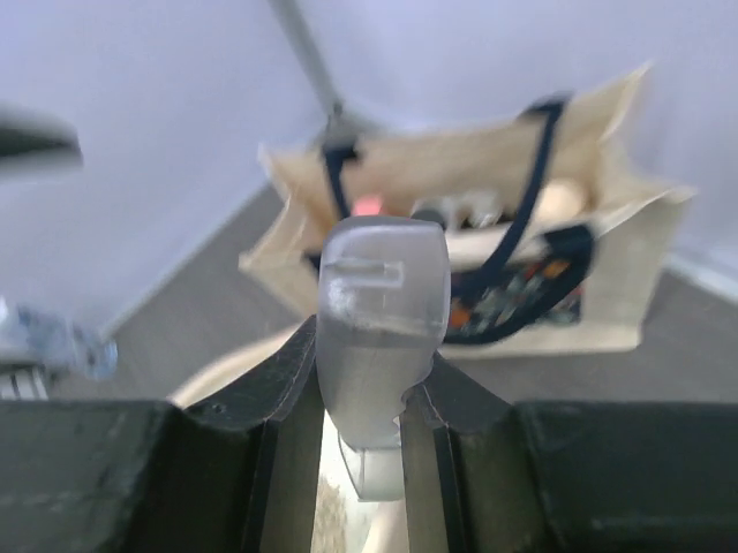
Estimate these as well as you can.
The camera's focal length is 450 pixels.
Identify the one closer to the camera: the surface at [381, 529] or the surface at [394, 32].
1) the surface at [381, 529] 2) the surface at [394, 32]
1) the surface at [381, 529]

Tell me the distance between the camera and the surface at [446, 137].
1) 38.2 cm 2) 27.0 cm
1) 38.2 cm

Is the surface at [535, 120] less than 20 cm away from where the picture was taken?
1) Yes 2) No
2) No

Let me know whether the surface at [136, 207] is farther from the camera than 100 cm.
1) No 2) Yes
1) No

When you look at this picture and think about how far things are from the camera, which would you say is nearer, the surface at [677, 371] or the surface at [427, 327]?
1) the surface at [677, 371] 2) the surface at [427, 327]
2) the surface at [427, 327]

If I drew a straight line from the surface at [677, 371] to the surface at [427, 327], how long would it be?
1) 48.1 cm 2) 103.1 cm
1) 48.1 cm

